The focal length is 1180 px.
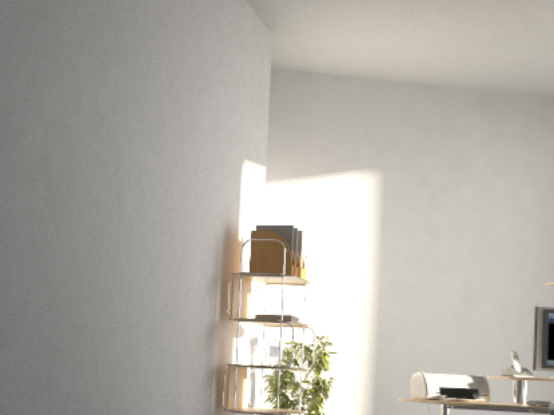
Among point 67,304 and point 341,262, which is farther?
point 341,262

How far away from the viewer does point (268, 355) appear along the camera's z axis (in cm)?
657

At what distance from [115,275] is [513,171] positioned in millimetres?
4591

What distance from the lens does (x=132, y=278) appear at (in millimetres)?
5143

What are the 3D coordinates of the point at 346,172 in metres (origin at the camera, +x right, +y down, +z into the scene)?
(0.49, -0.24, 8.49)

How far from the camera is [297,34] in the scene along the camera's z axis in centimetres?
759

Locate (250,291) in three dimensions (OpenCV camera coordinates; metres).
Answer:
(-0.16, 0.49, 6.89)

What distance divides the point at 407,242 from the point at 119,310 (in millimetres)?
3902

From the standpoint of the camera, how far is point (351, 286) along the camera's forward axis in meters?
8.39

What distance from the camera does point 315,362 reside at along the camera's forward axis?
758cm

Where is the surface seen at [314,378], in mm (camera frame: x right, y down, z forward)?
(262, 1198, 8245)

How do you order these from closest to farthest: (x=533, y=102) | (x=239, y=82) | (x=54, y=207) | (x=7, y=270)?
(x=7, y=270) < (x=54, y=207) < (x=239, y=82) < (x=533, y=102)

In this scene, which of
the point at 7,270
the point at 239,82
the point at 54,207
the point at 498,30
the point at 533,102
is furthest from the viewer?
the point at 533,102

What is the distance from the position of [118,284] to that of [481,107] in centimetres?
453

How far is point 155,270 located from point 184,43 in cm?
117

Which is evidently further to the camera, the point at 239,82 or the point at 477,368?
the point at 477,368

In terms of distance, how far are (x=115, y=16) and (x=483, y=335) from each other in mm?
4597

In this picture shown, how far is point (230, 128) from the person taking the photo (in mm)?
6675

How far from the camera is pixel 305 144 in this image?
8.44 metres

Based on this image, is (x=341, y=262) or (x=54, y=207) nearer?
(x=54, y=207)

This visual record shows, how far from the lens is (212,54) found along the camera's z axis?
632 centimetres

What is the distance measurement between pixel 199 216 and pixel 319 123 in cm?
255

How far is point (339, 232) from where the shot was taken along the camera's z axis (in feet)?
27.6
